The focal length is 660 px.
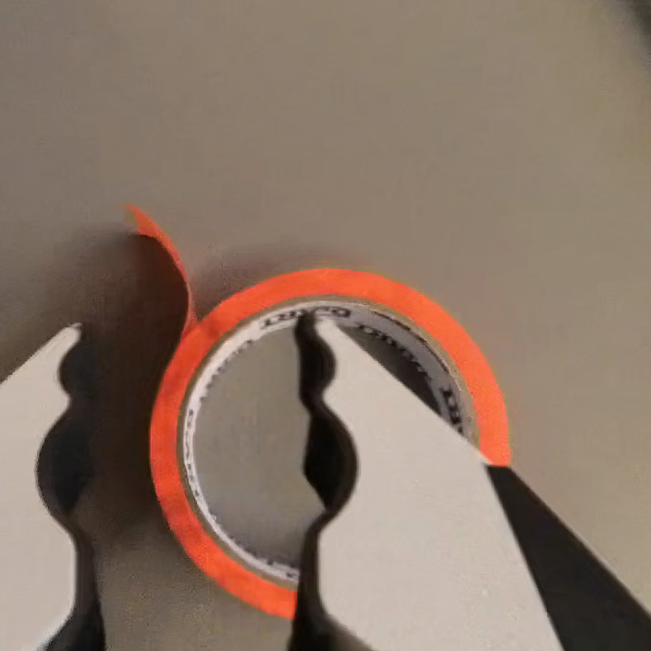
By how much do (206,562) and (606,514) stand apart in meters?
0.119

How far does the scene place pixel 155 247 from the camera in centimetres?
21.6

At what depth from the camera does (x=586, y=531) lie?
0.207 metres

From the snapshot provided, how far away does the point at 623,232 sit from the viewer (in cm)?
23.1

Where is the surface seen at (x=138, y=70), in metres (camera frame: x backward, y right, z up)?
(-0.231, -0.067, 0.087)

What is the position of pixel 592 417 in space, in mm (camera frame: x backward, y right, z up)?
(-216, 77, -29)

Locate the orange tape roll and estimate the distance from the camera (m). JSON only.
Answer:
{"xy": [322, 292], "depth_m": 0.189}

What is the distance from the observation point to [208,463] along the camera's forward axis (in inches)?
7.91

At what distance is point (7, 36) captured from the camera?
0.230 meters

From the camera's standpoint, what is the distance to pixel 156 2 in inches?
9.36

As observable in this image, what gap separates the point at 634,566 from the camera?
0.206 m

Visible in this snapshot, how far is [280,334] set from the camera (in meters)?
0.212
